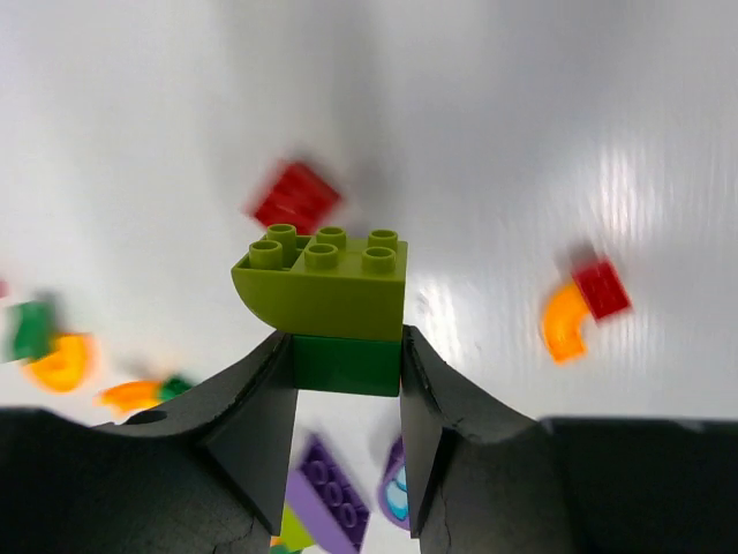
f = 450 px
Estimate depth: the spot at 132,299.
Roughly 10.5 in
Based on this photo, what's the distance between the spot at 72,302 and the spot at 420,73?
Roughly 9.7 in
Give the 3D distance separating the spot at 132,299 and the spot at 360,406.
Roughly 5.9 in
the spot at 72,302 or the spot at 36,84 nearer to camera
The spot at 36,84
What's the camera's distance to the spot at 729,375?
Roughly 8.2 in
